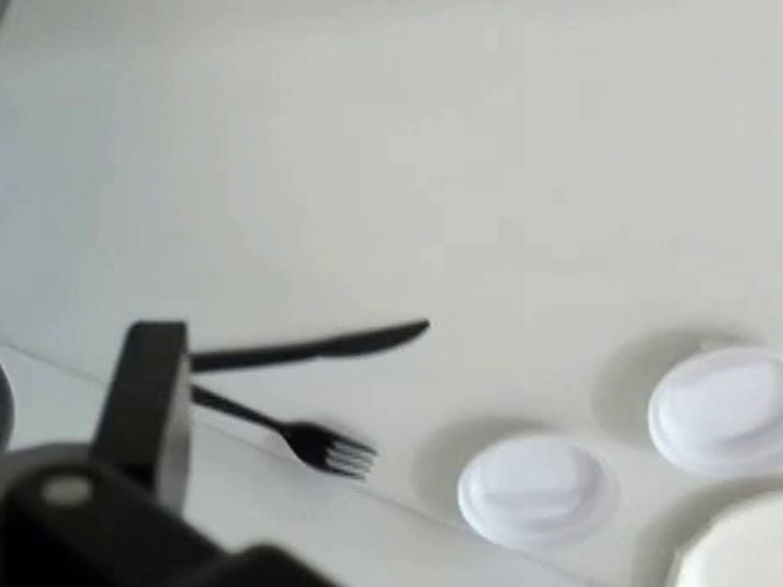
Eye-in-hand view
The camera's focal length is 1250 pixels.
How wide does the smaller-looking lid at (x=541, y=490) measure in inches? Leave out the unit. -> 3.6
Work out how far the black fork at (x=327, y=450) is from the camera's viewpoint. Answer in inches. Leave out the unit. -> 28.3
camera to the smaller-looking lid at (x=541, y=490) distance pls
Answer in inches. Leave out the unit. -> 28.6
